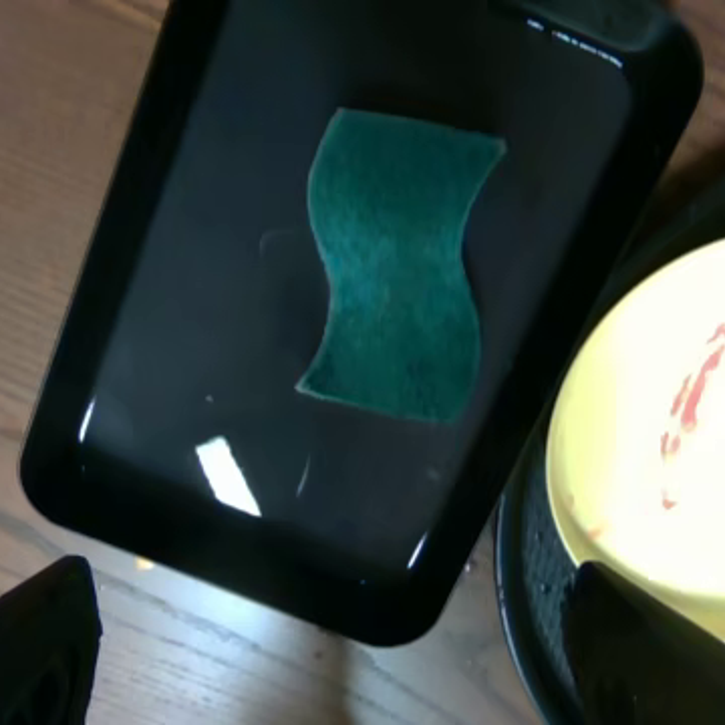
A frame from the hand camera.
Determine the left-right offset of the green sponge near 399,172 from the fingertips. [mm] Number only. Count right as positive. +27
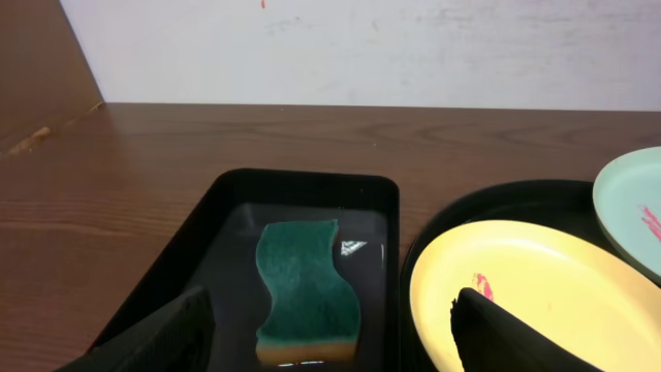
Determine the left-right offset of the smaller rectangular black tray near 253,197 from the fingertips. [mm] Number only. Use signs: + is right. -88
